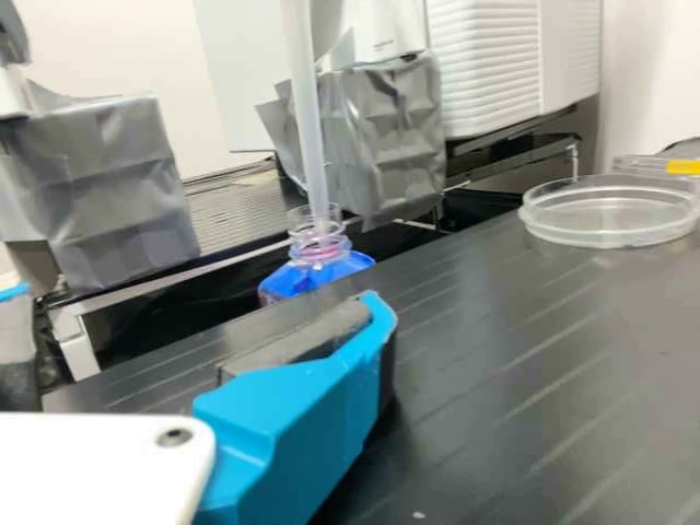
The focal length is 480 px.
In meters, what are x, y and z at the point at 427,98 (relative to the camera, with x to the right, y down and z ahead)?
(0.066, -0.141, 0.410)

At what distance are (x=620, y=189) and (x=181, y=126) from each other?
28.81 inches

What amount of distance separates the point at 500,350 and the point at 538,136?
1.825 ft

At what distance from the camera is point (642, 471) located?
0.395 ft

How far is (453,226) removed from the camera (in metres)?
0.916

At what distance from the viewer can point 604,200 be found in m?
0.337

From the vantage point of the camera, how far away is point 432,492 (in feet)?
0.408

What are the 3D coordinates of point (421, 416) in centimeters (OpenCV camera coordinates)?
(2.3, 4.9, 15.3)

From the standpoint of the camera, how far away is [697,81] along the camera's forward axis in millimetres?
615

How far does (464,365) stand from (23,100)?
0.923 ft

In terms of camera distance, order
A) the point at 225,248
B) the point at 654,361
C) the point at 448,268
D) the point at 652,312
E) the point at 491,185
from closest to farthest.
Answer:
the point at 654,361, the point at 652,312, the point at 448,268, the point at 225,248, the point at 491,185

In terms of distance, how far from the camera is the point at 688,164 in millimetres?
287

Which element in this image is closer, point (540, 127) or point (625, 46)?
point (625, 46)

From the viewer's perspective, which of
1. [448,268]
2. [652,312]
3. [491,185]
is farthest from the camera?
[491,185]

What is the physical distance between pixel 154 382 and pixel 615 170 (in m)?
0.323

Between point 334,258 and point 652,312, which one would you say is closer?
point 652,312

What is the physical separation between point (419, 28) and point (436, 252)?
0.676ft

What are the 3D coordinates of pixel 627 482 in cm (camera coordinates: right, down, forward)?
(6.8, 5.4, 11.8)

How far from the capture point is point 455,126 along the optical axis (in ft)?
1.459

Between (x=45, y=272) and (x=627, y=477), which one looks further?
(x=45, y=272)

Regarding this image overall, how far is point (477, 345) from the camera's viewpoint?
18.8 centimetres

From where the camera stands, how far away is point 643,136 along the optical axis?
2.243 feet

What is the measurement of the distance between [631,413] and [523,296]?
0.283 ft
